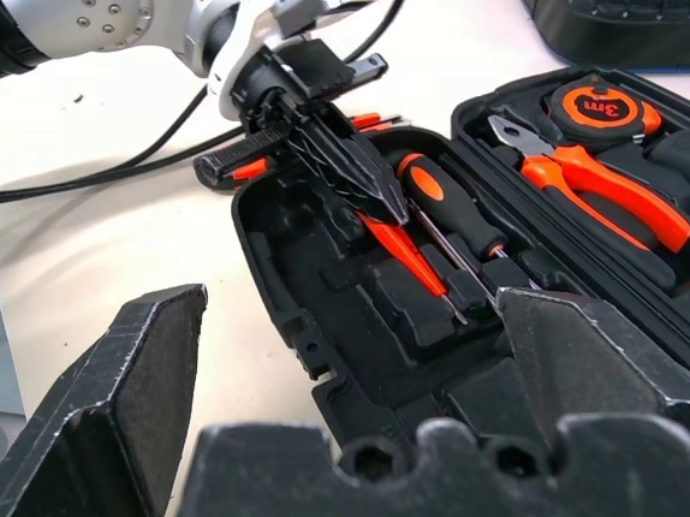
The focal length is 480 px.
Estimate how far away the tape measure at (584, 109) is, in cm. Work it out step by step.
True size ≈ 6.1 cm
Edge pixels: (549, 112), (649, 104)
Size in the image = √((649 − 549)² + (112 − 104)²) = 100 px
Depth = focal length × true size / size in the image = 480 × 6.1 / 100 = 29.3 cm
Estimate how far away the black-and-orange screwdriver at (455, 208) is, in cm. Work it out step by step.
True size ≈ 2.4 cm
Edge pixels: (439, 225), (469, 195)
Size in the image = √((469 − 439)² + (225 − 195)²) = 42 px
Depth = focal length × true size / size in the image = 480 × 2.4 / 42 = 27.4 cm
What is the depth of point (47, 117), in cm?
37.9
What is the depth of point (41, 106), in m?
0.390
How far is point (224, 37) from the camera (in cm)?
24.7
